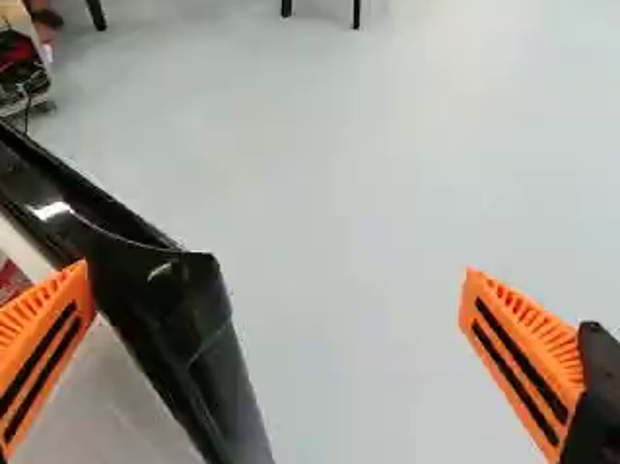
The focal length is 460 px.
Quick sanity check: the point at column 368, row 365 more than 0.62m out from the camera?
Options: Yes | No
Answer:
Yes
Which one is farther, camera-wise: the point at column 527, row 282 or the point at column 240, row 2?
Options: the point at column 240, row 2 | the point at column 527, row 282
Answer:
the point at column 240, row 2
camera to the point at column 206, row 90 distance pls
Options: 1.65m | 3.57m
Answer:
1.65m
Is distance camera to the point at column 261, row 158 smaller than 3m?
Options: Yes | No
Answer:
Yes
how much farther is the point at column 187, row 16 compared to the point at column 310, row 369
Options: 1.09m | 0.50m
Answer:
1.09m
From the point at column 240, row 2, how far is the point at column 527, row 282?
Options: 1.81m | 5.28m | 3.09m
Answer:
1.81m
